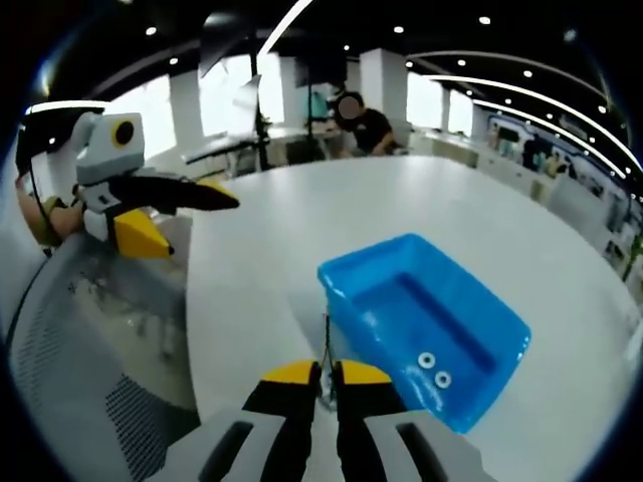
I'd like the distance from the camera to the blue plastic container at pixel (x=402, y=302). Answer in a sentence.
In this image, the depth of the blue plastic container at pixel (x=402, y=302) is roughly 21.3 centimeters.

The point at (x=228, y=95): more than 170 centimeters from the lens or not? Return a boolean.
True

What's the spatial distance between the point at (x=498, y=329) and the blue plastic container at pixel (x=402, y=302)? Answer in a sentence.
The 3D distance between the point at (x=498, y=329) and the blue plastic container at pixel (x=402, y=302) comes to 10.8 centimeters.

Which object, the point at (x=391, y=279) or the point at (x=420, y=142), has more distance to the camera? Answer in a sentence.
Depth comparison of the point at (x=391, y=279) and the point at (x=420, y=142): the farther is the point at (x=420, y=142).

